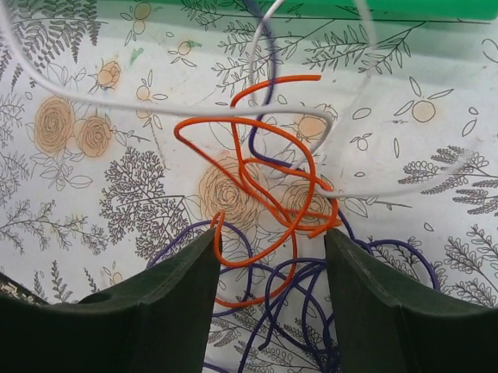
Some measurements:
The green tray @ <466, 1> — how far ahead of the fingertips along the approach axis?
A. 38 millimeters
B. 63 millimeters

A

Is the green tray @ <466, 1> rightward of where the gripper currently is?
A. No
B. Yes

B

